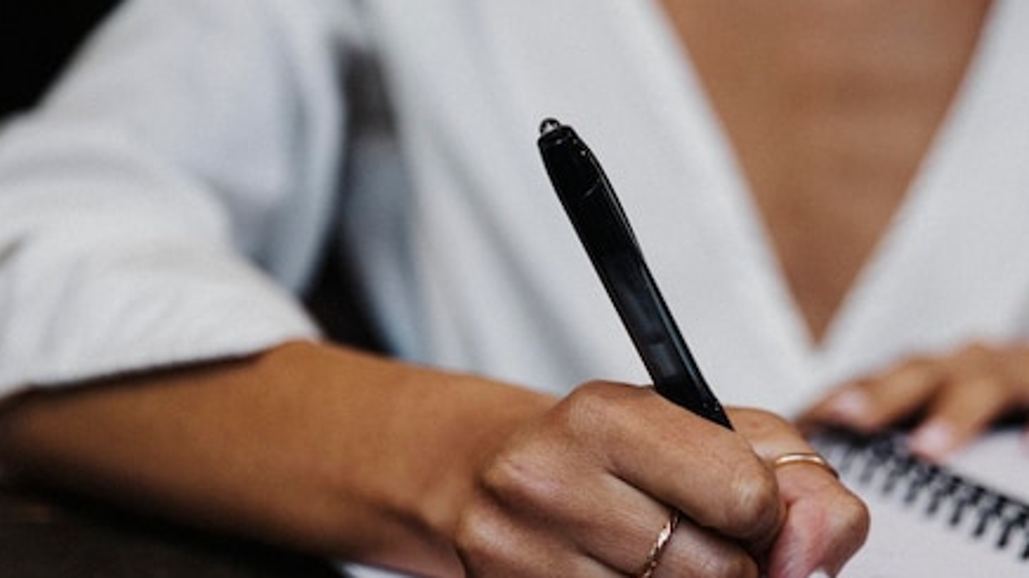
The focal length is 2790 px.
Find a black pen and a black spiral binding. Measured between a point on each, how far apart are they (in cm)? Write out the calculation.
Black pen: at (624, 270), depth ~ 66.3 cm
Black spiral binding: at (1020, 524), depth ~ 79.5 cm
Offset across the image ~ 13.5 cm
Depth offset = 79.5 - 66.3 = 13.2 cm
Distance = sqrt(offset across the image**2 + depth offset**2) = sqrt(13.5**2 + 13.2**2) = 18.9 cm
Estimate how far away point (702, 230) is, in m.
1.10
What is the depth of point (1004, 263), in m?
1.12
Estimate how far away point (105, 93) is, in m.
1.03
